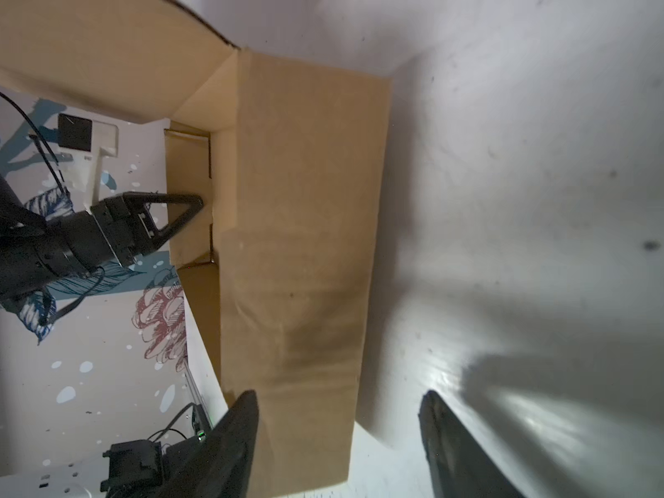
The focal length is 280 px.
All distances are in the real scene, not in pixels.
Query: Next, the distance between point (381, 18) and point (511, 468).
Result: 0.155 metres
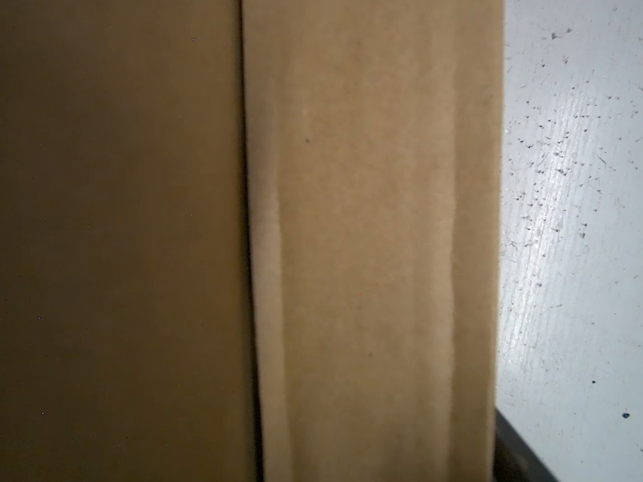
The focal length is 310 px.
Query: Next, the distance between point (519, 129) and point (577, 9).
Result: 0.081 metres
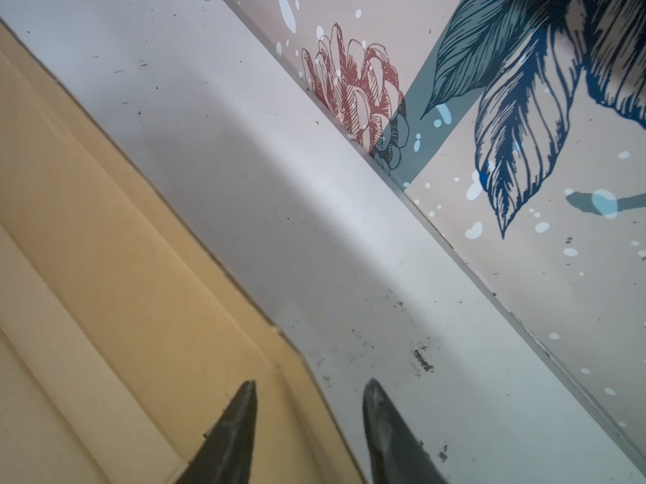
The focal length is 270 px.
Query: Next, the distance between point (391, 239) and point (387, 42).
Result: 0.260 metres
